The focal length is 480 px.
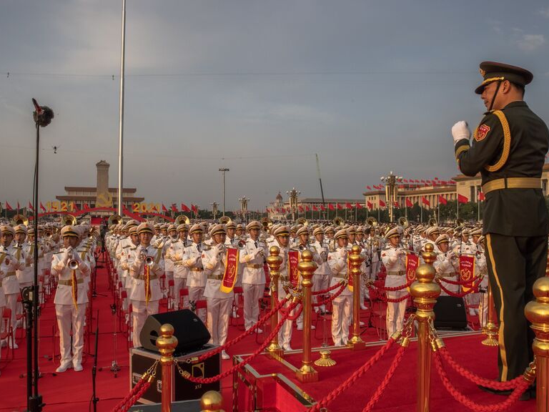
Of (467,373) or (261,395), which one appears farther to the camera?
(261,395)

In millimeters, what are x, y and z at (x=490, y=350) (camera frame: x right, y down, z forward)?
(2598, 1746, 5750)

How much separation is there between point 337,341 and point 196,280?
349 cm

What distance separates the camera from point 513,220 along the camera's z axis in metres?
3.75

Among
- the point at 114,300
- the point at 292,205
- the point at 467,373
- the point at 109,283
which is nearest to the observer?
the point at 467,373

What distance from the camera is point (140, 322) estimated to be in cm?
872

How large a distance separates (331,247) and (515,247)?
31.5 feet

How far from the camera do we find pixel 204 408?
245cm

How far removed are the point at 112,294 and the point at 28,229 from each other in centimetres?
355

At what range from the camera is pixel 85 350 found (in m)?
9.14

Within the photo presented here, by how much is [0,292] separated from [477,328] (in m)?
9.72

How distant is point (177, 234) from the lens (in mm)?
14827

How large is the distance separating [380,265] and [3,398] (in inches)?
491

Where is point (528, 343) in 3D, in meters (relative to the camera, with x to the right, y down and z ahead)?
(2.10, 1.14, 3.94)

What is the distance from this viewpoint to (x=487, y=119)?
151 inches

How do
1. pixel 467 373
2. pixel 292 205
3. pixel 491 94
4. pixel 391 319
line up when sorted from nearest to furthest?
pixel 467 373, pixel 491 94, pixel 391 319, pixel 292 205

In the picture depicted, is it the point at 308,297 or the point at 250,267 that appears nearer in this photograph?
the point at 308,297

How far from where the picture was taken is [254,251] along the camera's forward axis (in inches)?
404

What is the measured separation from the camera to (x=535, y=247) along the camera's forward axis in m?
3.90

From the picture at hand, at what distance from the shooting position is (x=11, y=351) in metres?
9.16

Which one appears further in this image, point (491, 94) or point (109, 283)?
point (109, 283)

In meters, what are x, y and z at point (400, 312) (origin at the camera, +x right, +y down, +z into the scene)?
(2.51, 2.13, 9.51)

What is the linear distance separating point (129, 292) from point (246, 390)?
4.73 metres
